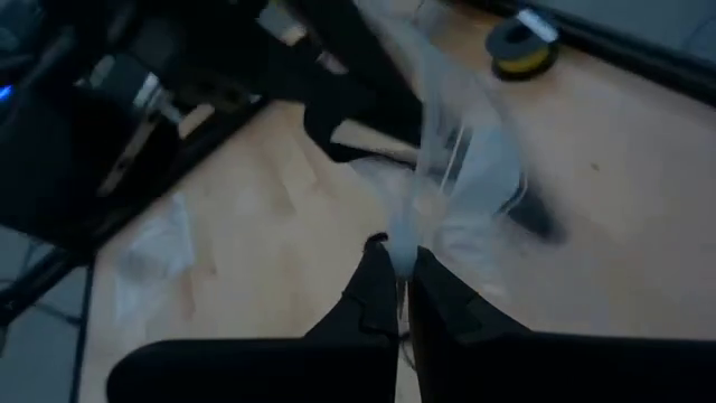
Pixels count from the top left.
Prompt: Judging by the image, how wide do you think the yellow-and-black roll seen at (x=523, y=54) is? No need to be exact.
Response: Around 7 cm

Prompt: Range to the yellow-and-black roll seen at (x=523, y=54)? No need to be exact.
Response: Around 36 cm

